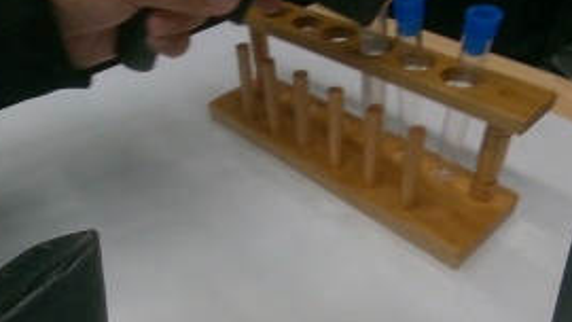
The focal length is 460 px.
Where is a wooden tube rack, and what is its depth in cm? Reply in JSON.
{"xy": [373, 164], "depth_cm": 28.4}
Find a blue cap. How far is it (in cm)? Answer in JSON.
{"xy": [481, 15], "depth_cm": 22.6}
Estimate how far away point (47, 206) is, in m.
0.331
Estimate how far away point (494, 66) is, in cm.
46.1
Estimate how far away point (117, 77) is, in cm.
46.0
